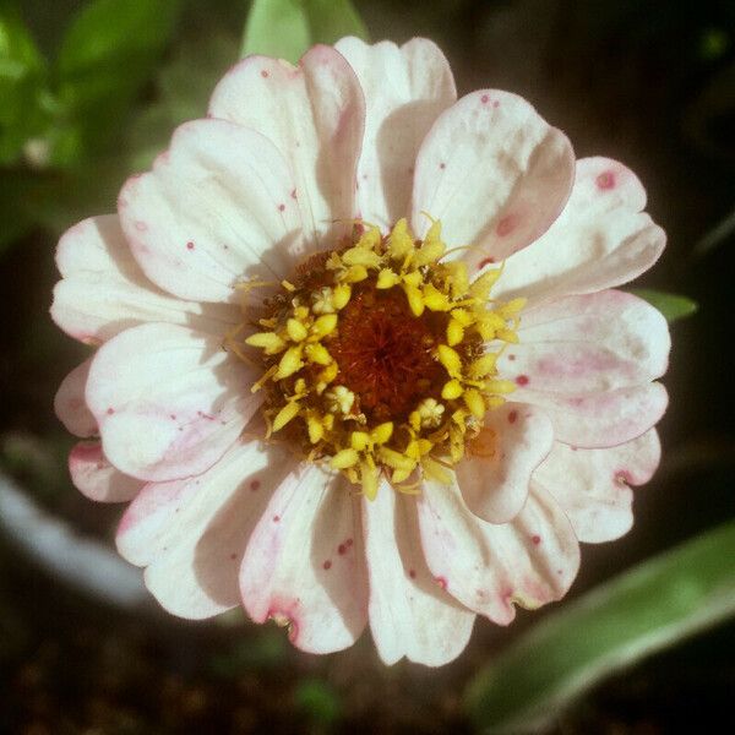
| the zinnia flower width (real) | 5.8 centimeters |
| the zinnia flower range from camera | 15.1 centimeters |
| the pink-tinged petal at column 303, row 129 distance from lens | 14.8 centimeters |
